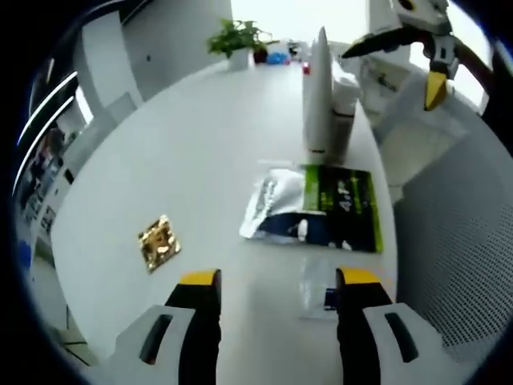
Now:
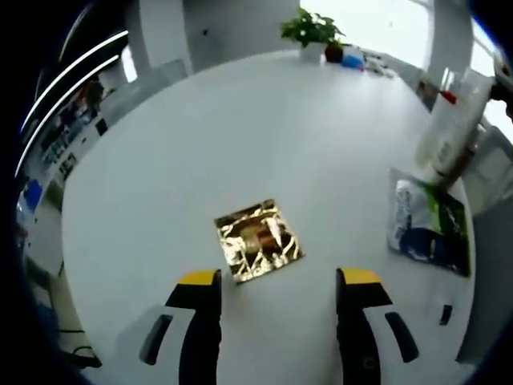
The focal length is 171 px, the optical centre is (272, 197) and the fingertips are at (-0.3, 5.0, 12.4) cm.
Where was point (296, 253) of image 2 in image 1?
[176, 253]
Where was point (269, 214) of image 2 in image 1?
[163, 226]
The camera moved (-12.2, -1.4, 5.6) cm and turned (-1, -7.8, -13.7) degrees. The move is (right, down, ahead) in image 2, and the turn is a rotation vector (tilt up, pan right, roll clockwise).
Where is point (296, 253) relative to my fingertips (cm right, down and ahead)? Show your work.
In image 1: (176, 253)
Lens distortion: too large to triangulate
Depth by eye: about 13.4 cm
Right of the camera: about 2.0 cm
Down from the camera: about 4.6 cm
From the fingertips = (right, down, depth) - fingertips = (2.0, 4.6, 13.4) - (-0.3, 5.0, 12.4) = (2.3, -0.4, 1.0) cm
Between the fingers? maybe
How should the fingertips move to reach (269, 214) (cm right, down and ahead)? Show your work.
In image 1: (163, 226)
Lens distortion: too large to triangulate
Depth by eye: about 15.8 cm
Right of the camera = (x - centre x) * depth / focal length = (269 - 272) * 15.8 / 171 = -0.3 cm
Down from the camera = (y - centre y) * depth / focal length = (214 - 197) * 15.8 / 171 = 1.6 cm
From the fingertips = (right, down, depth) - fingertips = (-0.3, 1.6, 15.8) - (-0.3, 5.0, 12.4) = (0.0, -3.4, 3.4) cm
Between the fingers? no
